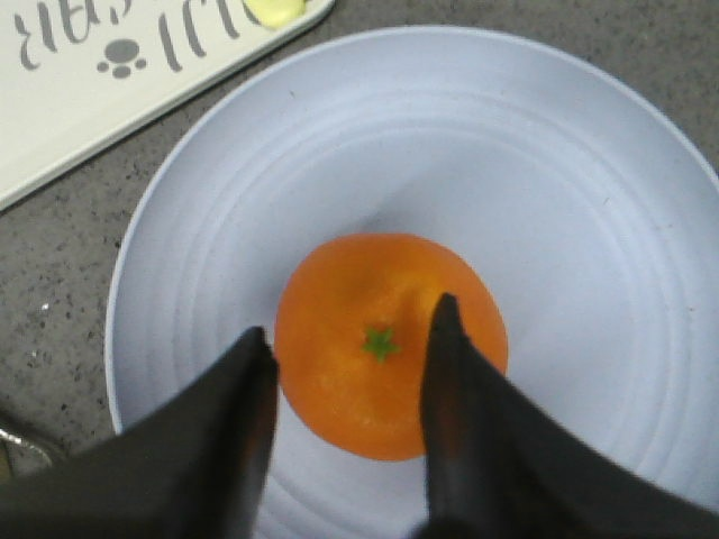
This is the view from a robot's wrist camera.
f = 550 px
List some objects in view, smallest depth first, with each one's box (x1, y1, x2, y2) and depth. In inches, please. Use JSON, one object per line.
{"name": "orange fruit", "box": [274, 234, 508, 460], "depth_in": 6.2}
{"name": "metal utensil", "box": [0, 412, 67, 466], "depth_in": 8.0}
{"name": "white plate", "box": [107, 27, 719, 538], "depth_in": 8.7}
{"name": "white tray", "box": [0, 0, 334, 209], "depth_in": 9.4}

